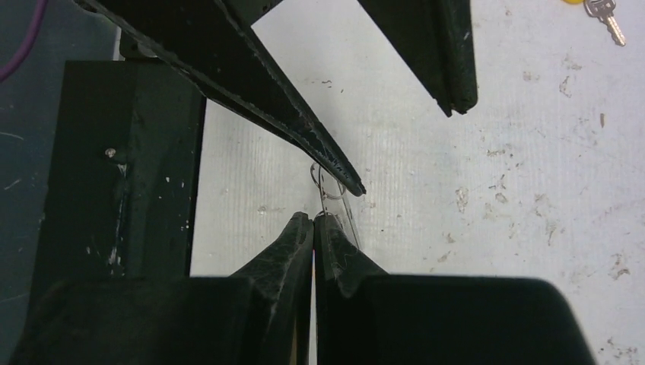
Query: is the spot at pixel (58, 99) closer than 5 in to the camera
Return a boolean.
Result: false
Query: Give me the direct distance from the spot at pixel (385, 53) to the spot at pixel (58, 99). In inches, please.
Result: 12.0 in
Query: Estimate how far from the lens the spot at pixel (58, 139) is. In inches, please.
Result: 11.7 in
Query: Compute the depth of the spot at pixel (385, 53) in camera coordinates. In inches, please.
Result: 11.7 in
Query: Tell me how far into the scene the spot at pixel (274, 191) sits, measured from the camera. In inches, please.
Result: 11.2 in
